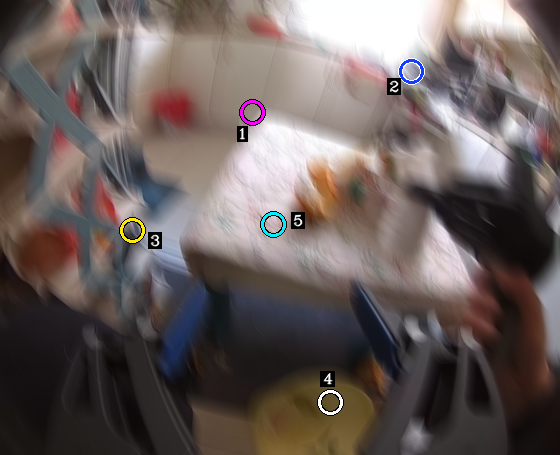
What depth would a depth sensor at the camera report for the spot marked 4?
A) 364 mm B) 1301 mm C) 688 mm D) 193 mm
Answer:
A
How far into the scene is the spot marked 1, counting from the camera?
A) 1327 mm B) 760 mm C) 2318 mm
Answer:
A
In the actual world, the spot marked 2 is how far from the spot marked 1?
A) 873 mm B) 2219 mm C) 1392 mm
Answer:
C
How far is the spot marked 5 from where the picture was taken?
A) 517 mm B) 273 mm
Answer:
B
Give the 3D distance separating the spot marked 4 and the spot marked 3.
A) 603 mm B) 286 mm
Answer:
A
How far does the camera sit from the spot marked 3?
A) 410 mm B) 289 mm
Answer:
A
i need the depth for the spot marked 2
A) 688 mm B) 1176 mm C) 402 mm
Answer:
B
